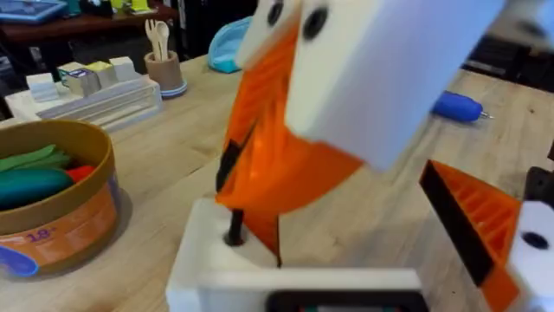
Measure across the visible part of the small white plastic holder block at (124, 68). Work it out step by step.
Physical span: about 3.9 cm
Edge pixels: (119, 57), (129, 80)
Span in the image = sqrt((129 - 119)^2 + (80 - 57)^2) = 25 px
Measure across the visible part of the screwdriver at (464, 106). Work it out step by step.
Physical span: about 4.6 cm
Edge pixels: (460, 122), (468, 97)
Span in the image = sqrt((468 - 460)^2 + (122 - 97)^2) = 26 px
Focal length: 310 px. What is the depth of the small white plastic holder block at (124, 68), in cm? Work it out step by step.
Distance = focal length * physical span / span in the image = 310 * 3.9 / 25 = 48.4 cm
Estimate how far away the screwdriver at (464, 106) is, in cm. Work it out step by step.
Distance = focal length * physical span / span in the image = 310 * 4.6 / 26 = 54.8 cm
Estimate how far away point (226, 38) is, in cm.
67.3
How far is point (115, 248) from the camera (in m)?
0.329
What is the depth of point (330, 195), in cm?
41.4
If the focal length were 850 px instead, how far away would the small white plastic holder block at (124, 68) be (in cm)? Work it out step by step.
Distance = focal length * physical span / span in the image = 850 * 3.9 / 25 = 132.6 cm
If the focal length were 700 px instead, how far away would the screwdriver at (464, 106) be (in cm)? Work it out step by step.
Distance = focal length * physical span / span in the image = 700 * 4.6 / 26 = 123.8 cm
